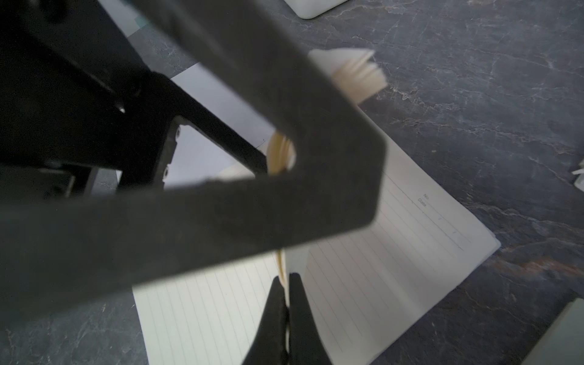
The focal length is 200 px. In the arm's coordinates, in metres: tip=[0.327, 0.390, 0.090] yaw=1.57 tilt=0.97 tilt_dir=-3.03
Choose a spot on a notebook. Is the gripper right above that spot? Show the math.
Notebook: pixel (378, 274)
Going straight down, the gripper lands at: (303, 294)
Offset right in the picture ≈ 0.058 m
Offset up in the picture ≈ 0.013 m
Picture right, in the arm's axes = (cos(yaw), sin(yaw)) = (cos(1.57), sin(1.57)) = (0.001, 1.000)
Picture up, in the arm's axes = (-sin(yaw), cos(yaw)) = (-1.000, 0.001)
Move = offset right × picture right + offset up × picture up = 0.058 × (0.001, 1.000) + 0.013 × (-1.000, 0.001) = (-0.013, 0.058) m
Target = tip + move = (0.327, 0.390) + (-0.013, 0.058) = (0.314, 0.448) m
Distance to move = √((-0.013)² + 0.058²) = 0.059 m
Lined up (within 0.02 m)? 0.059 ≥ 0.02, so no
